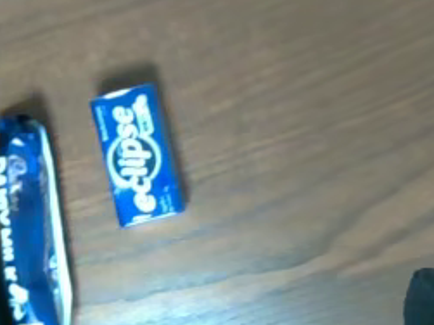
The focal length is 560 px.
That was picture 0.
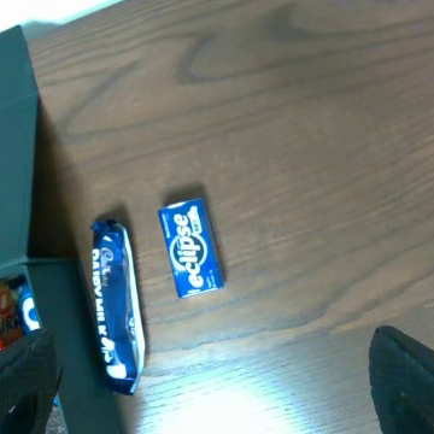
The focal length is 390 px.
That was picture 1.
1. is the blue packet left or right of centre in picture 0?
left
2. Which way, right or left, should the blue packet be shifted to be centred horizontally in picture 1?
right
